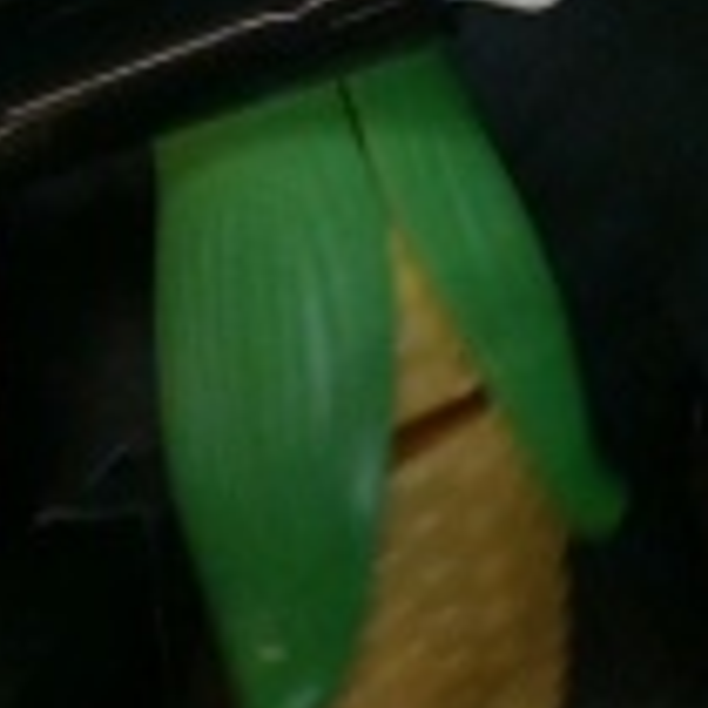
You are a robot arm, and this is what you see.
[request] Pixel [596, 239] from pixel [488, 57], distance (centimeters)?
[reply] 2.5 cm
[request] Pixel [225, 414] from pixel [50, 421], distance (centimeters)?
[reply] 5.0 cm
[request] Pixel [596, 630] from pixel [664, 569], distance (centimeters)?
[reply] 1.2 cm
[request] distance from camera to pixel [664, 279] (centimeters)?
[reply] 15.3 cm
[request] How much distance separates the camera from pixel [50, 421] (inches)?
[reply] 6.3 in
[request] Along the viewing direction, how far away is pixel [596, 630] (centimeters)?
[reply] 15.6 cm
